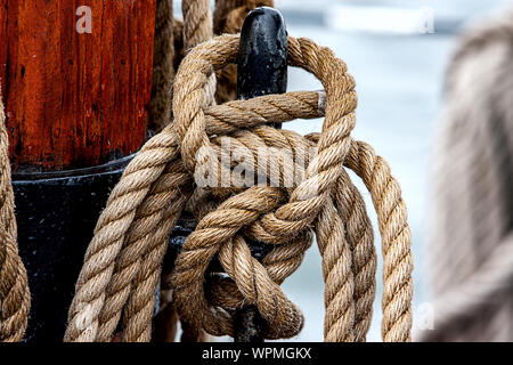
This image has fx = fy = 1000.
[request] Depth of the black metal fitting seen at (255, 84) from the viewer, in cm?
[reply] 97.0 centimetres
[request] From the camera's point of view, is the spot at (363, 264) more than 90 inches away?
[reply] Nope
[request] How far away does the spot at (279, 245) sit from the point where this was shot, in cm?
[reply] 97.0 centimetres
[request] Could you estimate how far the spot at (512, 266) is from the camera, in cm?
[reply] 88.3 centimetres
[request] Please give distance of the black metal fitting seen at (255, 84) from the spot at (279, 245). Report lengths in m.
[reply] 0.158 metres
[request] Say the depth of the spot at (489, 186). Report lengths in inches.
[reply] 37.5 inches
